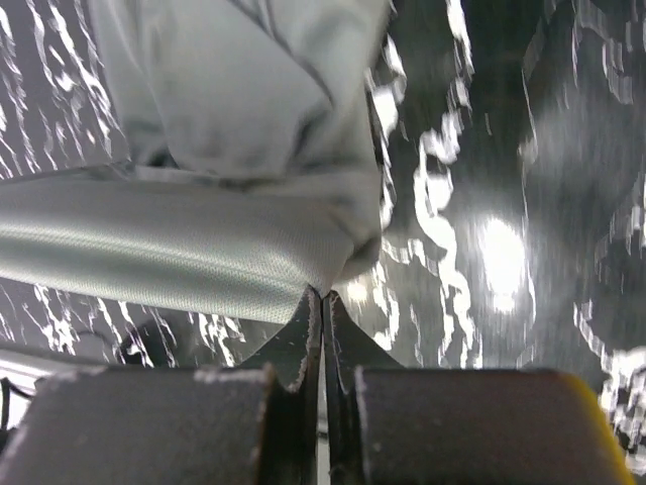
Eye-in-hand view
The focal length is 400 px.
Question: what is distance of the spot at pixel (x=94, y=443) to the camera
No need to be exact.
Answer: 3 centimetres.

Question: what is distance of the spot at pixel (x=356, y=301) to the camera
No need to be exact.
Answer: 31 centimetres.

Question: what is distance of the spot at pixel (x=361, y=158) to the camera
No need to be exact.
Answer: 26 centimetres.

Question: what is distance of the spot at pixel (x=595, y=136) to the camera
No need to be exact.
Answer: 21 centimetres.

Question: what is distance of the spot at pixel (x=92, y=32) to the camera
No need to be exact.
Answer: 31 centimetres.

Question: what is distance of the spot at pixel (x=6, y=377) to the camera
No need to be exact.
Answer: 59 centimetres.

